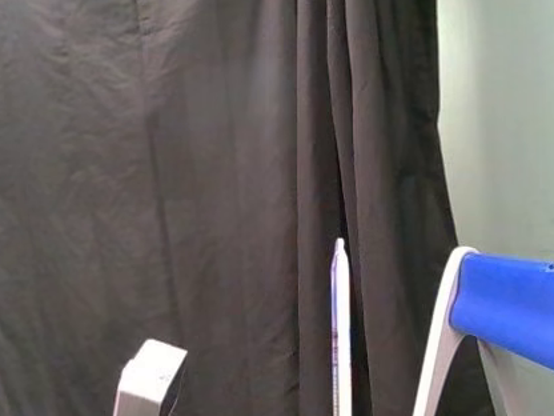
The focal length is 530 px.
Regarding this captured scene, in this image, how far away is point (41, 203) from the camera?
132.2 cm

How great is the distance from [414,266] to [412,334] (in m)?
0.125

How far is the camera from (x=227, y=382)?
118.7cm

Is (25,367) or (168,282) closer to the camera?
(168,282)

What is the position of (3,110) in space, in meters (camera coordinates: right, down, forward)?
(-0.670, -0.237, 1.353)

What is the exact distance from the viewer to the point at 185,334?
4.009 feet

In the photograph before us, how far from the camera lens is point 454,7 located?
1232mm

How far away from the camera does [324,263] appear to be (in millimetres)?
1002

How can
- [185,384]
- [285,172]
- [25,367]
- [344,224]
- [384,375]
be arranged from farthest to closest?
[25,367], [185,384], [285,172], [344,224], [384,375]

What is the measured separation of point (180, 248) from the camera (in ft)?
4.032

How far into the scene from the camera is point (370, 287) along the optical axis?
86.2 centimetres

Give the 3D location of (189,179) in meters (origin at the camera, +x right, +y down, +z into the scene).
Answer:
(-0.198, -0.063, 1.226)

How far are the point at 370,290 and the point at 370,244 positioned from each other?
0.249ft

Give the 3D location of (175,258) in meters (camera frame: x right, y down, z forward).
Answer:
(-0.236, 0.118, 1.232)

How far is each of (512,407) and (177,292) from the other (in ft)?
2.841

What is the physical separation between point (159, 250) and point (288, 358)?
0.403m

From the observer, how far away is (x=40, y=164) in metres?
1.323

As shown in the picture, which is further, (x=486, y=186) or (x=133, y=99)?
(x=133, y=99)

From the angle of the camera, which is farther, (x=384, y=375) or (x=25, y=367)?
(x=25, y=367)

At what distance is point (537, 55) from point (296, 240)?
56.4cm

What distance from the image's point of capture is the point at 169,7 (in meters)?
1.248

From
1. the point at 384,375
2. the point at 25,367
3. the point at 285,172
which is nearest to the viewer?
the point at 384,375

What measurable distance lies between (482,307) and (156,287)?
3.111 ft
